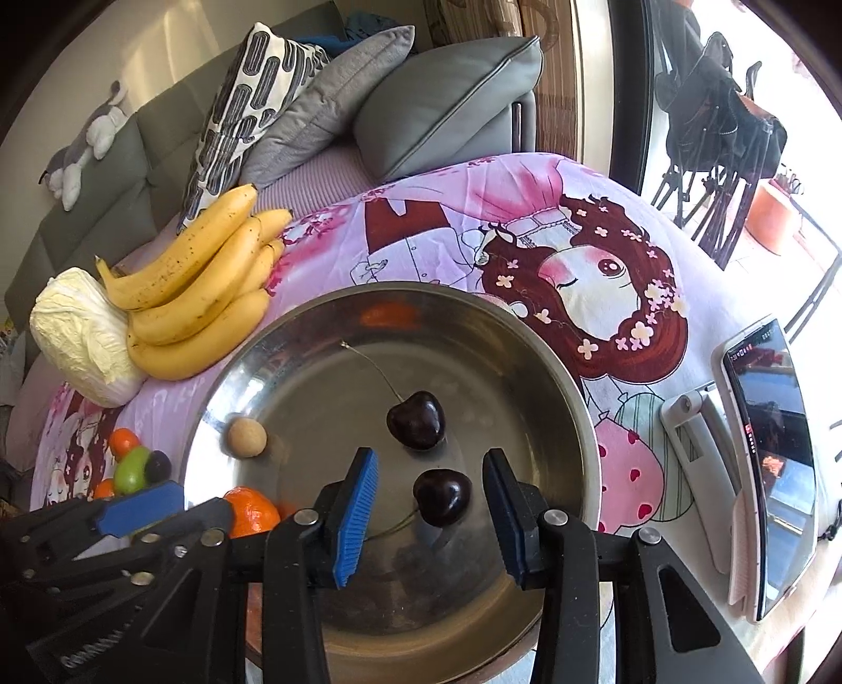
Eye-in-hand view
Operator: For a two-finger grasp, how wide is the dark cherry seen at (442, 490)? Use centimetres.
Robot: Probably around 2.6 cm.
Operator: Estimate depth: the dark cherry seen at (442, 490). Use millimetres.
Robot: The camera is 142 mm from the dark cherry seen at (442, 490).
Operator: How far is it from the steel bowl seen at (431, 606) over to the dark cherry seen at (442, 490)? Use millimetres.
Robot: Roughly 63 mm.
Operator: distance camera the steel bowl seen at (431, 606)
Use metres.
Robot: The depth is 0.129 m.
